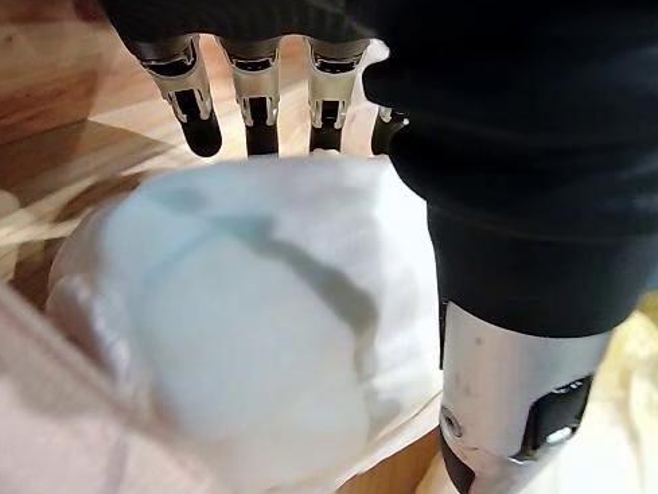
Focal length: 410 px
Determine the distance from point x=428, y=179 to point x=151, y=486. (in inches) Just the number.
3.4

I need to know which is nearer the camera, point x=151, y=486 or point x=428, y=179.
point x=428, y=179

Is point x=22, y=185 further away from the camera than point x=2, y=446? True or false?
true

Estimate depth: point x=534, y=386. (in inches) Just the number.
3.2

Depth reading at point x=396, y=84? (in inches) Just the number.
2.3

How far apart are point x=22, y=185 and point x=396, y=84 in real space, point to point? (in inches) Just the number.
5.4

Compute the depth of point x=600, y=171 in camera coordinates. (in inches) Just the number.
2.2

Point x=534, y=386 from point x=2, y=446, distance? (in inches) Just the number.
3.9

